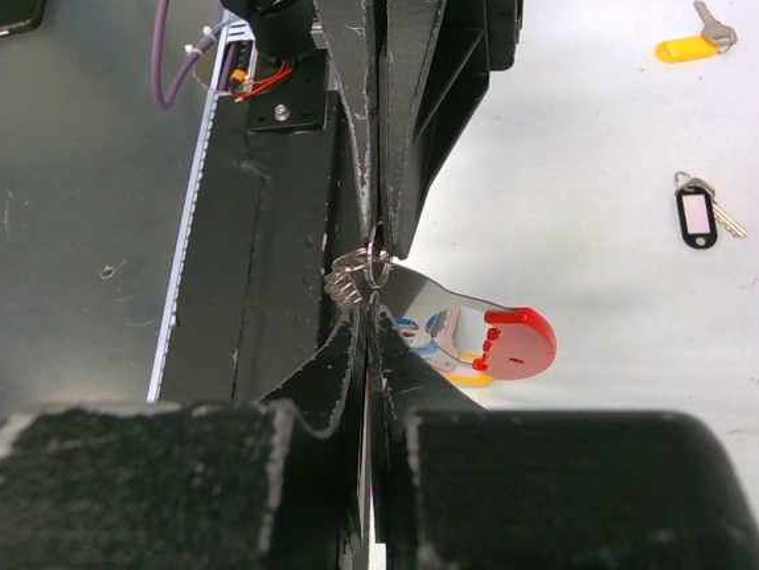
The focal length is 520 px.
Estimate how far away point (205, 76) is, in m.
0.501
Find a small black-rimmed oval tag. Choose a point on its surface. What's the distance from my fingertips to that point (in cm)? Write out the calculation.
Where the fingertips would meet: pixel (368, 314), depth: about 14.9 cm
Small black-rimmed oval tag: pixel (700, 233), depth: about 35.7 cm
Ahead = object depth - fingertip depth = 35.7 - 14.9 = 20.8 cm
Right of the fingertips: about 23.0 cm
Down from the fingertips: about -3.2 cm
Distance = sqrt(ahead^2 + right^2 + down^2) = sqrt(20.8^2 + 23.0^2 + (-3.2)^2) = 31.2 cm
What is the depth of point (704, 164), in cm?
37.8
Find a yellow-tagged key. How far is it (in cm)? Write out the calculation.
Position in the image: (676, 50)
Edges: (655, 53), (712, 45)
Size in the image = sqrt((712 - 655)^2 + (53 - 45)^2) = 58 px
Real size: about 4.4 cm
Distance = focal length * real size / size in the image = 520 * 4.4 / 58 = 39.4 cm
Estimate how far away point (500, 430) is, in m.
0.033
